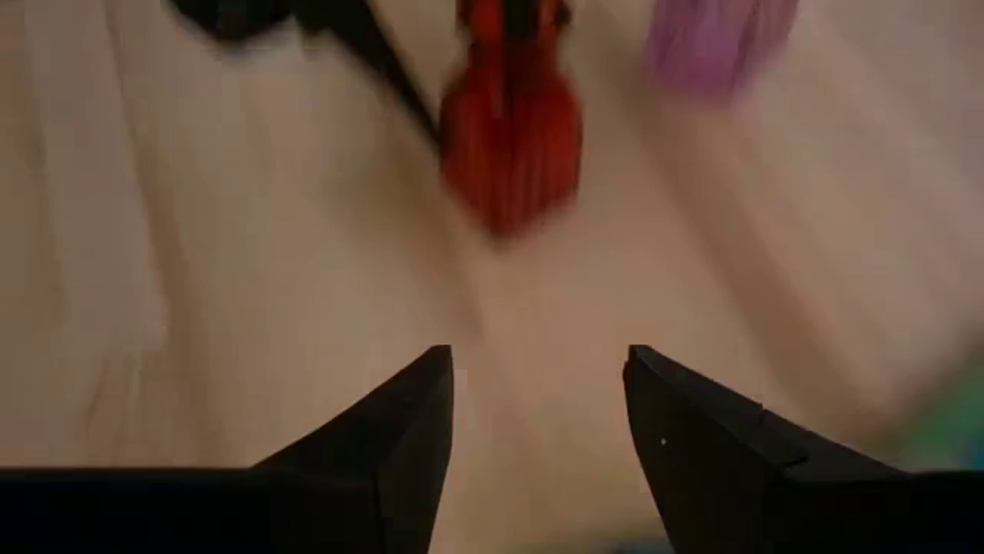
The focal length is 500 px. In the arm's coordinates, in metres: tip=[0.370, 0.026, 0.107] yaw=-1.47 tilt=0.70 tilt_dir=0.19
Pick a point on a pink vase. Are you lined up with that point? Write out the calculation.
Pink vase: pixel (715, 37)
Going straight down, the gripper lands at: (540, 410)
Gap right in the picture ≈ 0.085 m
Gap up in the picture ≈ 0.165 m
Picture right, in the arm's axes = (cos(yaw), sin(yaw)) = (cos(-1.47), sin(-1.47)) = (0.101, -0.995)
Picture up, in the arm's axes = (-sin(yaw), cos(yaw)) = (0.995, 0.101)
Move = gap right × picture right + gap up × picture up = 0.085 × (0.101, -0.995) + 0.165 × (0.995, 0.101) = (0.173, -0.068) m
New position = tip + move = (0.370, 0.026) + (0.173, -0.068) = (0.543, -0.042) m
Length of the move = √(0.173² + (-0.068)²) = 0.186 m
Lined up (within 0.02 m)? 0.186 ≥ 0.02, so no
